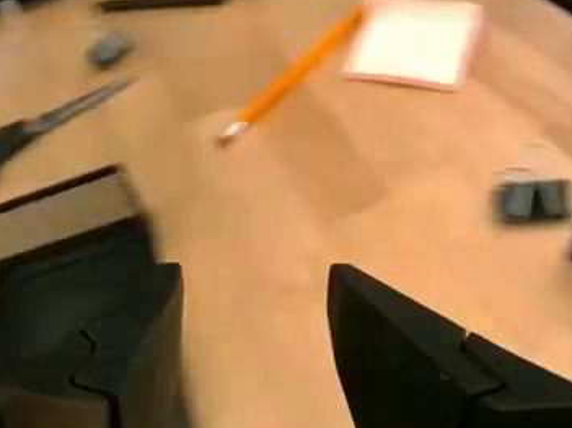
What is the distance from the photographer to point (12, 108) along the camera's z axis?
418mm

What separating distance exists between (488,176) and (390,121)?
7.0 centimetres

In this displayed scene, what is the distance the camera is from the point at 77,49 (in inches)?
18.18

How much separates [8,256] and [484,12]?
373mm

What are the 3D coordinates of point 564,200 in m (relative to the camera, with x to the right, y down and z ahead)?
(0.138, -0.007, 0.286)

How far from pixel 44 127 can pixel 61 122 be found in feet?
0.043

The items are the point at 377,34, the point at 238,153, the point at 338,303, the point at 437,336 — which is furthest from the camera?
the point at 377,34

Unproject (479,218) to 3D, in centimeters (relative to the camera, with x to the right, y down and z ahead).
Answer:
(9.9, 0.2, 29.2)

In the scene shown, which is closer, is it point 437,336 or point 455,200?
point 437,336

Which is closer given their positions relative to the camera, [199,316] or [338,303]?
[338,303]

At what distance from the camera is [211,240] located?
0.304m

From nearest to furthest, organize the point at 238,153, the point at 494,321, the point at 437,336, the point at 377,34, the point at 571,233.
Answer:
the point at 437,336
the point at 494,321
the point at 571,233
the point at 238,153
the point at 377,34

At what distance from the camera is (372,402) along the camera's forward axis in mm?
86

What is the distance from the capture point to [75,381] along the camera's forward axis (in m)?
0.058

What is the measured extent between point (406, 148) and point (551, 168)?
76 mm

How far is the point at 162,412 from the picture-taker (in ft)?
0.234

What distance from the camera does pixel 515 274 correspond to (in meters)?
0.270

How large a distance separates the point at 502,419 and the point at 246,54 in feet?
1.287

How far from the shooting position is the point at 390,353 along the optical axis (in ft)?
0.262

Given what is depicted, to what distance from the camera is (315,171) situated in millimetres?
328

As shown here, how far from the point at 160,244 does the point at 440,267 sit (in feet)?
0.504

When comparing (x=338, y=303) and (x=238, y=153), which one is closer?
(x=338, y=303)

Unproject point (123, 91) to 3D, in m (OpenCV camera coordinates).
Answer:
(-0.132, -0.099, 0.409)
